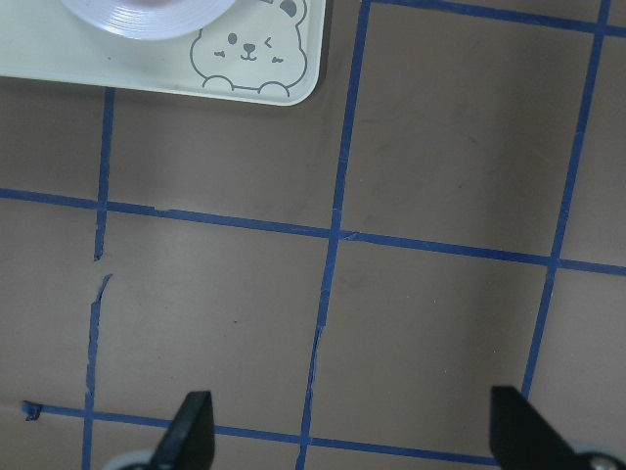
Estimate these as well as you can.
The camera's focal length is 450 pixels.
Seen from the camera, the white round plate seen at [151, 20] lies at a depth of 45 cm.
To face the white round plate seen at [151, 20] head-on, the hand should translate 17 cm left and 24 cm up.
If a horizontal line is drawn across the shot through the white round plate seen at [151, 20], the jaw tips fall below it.
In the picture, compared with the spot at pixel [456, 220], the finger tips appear lower.
